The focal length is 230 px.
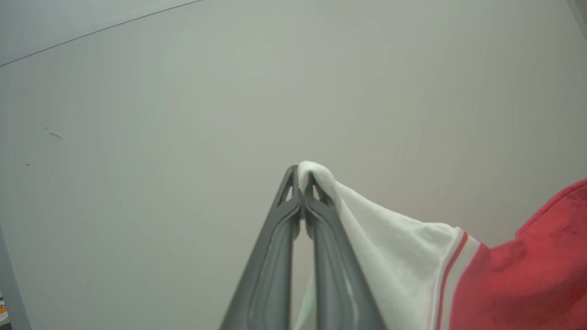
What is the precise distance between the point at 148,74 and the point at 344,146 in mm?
452

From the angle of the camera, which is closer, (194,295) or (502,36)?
(194,295)

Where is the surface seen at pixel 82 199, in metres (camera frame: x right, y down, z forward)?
(-0.435, 0.089, 0.444)

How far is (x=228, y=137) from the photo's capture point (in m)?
0.45

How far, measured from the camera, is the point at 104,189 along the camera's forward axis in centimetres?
44.4

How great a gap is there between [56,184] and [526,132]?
0.99 metres

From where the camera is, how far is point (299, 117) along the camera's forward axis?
0.45 m

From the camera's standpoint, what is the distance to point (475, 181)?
0.43 meters

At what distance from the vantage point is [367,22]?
48.1 cm

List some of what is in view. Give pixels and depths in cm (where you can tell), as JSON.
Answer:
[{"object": "pale plain wall", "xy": [183, 101], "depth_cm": 46.8}, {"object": "white sleeve", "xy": [389, 252]}]

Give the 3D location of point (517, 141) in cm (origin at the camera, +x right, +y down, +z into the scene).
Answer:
(45.5, -3.0, 43.5)

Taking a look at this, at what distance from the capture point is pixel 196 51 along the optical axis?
0.49 metres

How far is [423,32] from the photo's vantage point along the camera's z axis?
0.47 meters

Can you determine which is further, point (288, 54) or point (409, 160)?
point (288, 54)

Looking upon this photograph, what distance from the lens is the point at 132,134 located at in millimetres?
462

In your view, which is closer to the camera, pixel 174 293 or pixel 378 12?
pixel 174 293

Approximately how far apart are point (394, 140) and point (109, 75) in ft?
2.06

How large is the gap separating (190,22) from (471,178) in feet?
2.25
